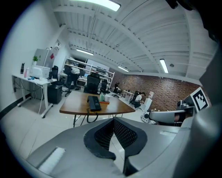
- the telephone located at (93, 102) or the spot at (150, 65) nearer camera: telephone located at (93, 102)
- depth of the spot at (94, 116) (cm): 126
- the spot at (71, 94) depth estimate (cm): 60
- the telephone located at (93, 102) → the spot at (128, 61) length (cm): 330
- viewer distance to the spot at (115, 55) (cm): 291
